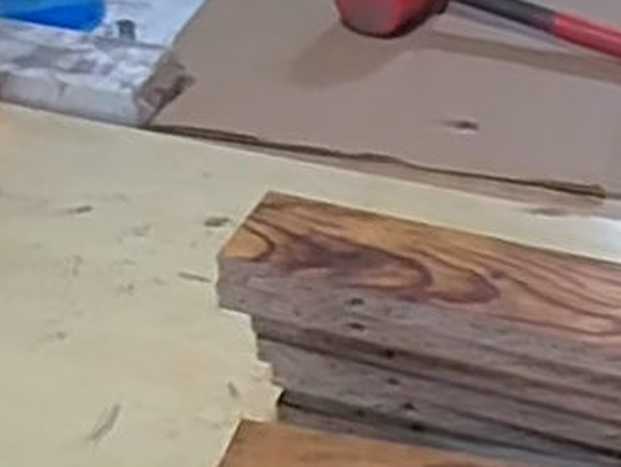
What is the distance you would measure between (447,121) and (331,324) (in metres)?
0.43

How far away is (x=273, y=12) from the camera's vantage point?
3.912 feet

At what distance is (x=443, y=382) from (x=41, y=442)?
0.881 ft

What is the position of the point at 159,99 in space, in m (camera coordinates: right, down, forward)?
(-0.123, -0.109, 0.997)

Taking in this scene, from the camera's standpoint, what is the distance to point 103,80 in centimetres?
99.6

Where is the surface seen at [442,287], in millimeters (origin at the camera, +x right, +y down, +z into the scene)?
(62, 26, 558)

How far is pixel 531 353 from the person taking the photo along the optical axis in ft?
1.77

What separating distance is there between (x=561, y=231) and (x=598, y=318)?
0.30 m

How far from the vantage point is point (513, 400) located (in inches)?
21.98

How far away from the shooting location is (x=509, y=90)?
99.8 cm

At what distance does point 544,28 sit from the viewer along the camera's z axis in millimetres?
1055

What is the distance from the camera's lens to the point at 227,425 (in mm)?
704

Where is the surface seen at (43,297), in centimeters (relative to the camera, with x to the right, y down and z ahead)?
(-18.0, 4.4, 82.0)

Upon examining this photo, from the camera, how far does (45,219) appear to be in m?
0.89

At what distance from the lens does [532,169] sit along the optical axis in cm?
91.4
